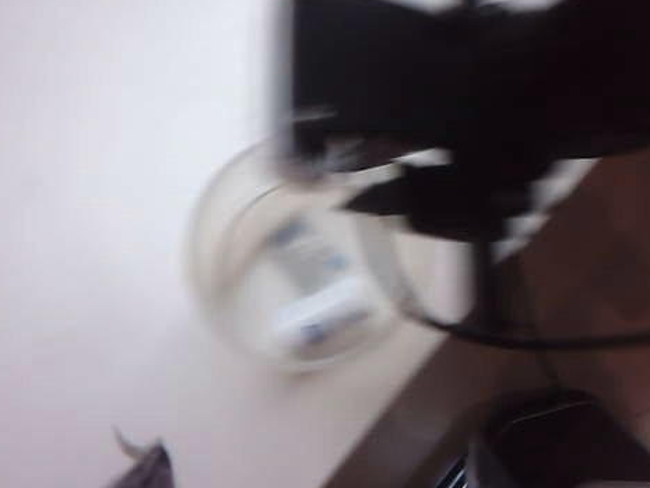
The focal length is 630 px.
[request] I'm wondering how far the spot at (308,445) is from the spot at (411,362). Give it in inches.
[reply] 3.6 inches
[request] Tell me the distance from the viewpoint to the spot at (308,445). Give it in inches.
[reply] 17.7 inches
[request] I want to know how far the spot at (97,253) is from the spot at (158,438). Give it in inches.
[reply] 5.4 inches
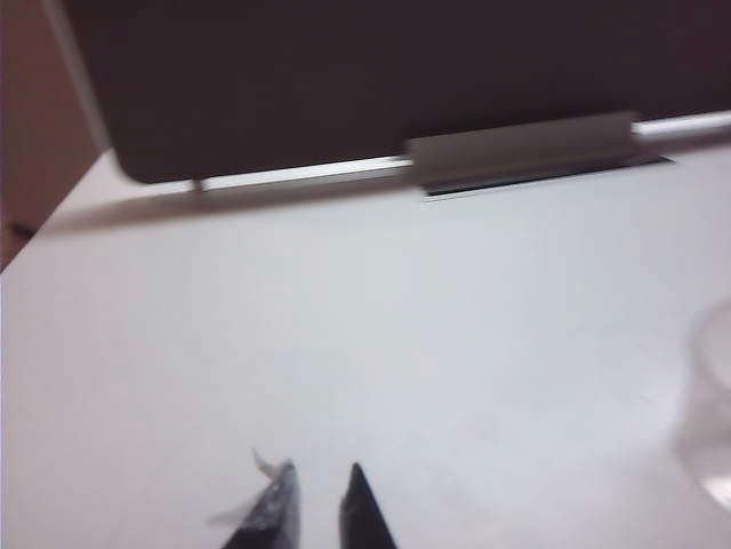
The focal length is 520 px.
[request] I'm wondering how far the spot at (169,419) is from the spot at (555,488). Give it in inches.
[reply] 10.4 inches
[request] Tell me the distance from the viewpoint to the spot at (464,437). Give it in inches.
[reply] 13.5 inches
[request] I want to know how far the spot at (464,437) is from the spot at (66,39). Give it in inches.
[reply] 25.4 inches
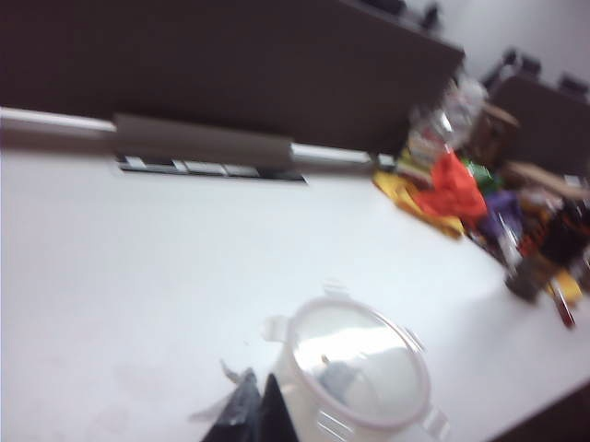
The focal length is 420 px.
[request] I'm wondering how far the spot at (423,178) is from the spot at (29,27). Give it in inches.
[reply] 32.0 inches
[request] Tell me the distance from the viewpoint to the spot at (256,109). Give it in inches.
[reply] 33.2 inches
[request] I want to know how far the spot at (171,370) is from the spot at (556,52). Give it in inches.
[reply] 110.5 inches
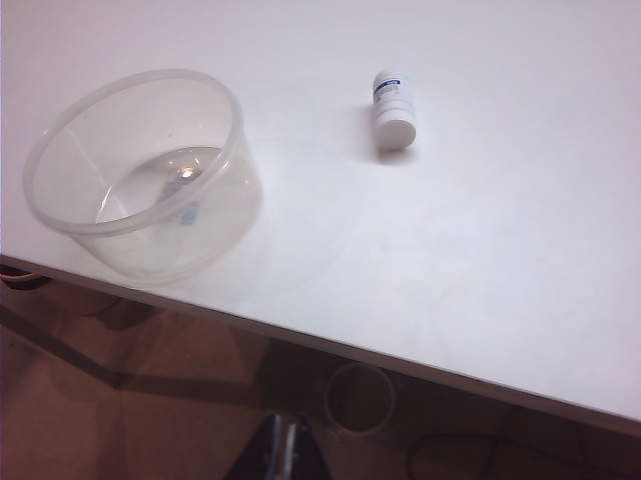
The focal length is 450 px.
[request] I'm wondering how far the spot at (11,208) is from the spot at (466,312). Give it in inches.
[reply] 15.6 inches
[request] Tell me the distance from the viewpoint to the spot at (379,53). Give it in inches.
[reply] 17.4 inches
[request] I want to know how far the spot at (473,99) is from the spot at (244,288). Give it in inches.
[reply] 9.6 inches
